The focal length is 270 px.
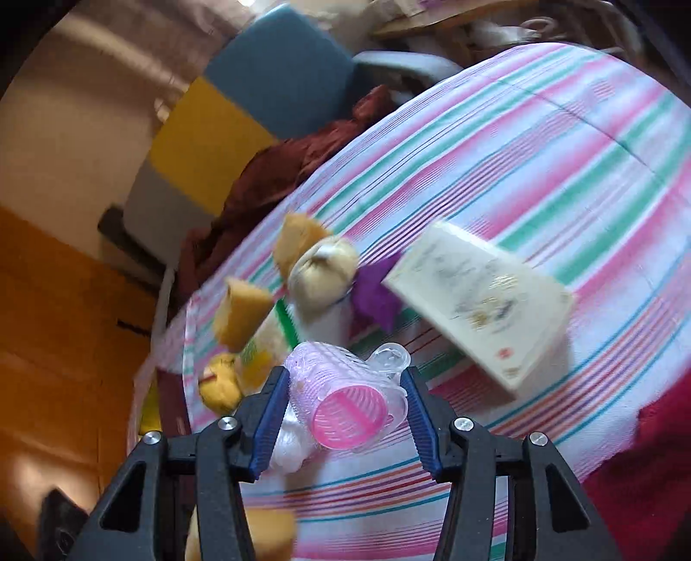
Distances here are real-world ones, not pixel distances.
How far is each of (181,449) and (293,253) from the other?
0.23 meters

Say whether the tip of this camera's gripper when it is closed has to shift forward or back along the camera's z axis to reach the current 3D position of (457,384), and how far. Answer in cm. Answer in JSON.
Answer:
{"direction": "forward", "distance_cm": 1.9}

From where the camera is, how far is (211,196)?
2.712 feet

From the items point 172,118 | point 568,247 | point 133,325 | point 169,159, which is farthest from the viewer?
point 133,325

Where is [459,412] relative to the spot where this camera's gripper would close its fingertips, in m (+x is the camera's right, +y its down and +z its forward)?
(0.069, 0.030, 0.011)

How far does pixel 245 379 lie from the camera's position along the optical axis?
237mm

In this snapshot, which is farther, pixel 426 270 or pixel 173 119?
pixel 173 119

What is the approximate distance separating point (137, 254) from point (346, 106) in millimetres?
1147

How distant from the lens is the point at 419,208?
0.22 metres

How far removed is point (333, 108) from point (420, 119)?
0.57 metres

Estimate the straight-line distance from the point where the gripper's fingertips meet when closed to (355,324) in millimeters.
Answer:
91

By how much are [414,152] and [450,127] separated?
2.10 inches

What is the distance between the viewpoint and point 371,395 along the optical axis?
0.322 feet

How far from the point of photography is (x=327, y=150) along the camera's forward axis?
0.41m

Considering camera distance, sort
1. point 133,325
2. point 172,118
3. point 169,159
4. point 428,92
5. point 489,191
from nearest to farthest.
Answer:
1. point 489,191
2. point 428,92
3. point 172,118
4. point 169,159
5. point 133,325

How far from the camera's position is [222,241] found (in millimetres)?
526

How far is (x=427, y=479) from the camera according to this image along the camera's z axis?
0.13m

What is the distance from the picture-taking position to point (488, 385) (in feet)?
0.44

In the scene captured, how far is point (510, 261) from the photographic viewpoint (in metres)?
0.11

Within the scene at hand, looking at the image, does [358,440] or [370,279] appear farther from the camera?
[370,279]

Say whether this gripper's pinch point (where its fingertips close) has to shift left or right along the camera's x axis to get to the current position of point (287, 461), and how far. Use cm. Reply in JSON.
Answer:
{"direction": "left", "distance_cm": 4.2}

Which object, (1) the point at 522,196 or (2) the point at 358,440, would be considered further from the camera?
(1) the point at 522,196

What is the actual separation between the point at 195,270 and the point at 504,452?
2.343 feet

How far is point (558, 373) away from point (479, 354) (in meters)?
0.06

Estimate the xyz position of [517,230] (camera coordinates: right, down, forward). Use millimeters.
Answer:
(124, -51, 156)

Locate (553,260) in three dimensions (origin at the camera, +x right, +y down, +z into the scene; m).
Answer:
(0.136, -0.027, 0.132)

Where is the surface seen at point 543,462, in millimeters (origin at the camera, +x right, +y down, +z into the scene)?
(56, 45, 48)
